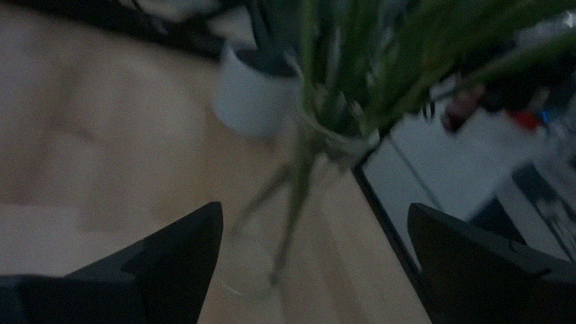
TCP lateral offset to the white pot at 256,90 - 1.9 inches left
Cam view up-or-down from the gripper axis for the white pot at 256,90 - up
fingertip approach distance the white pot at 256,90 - 9.0 inches
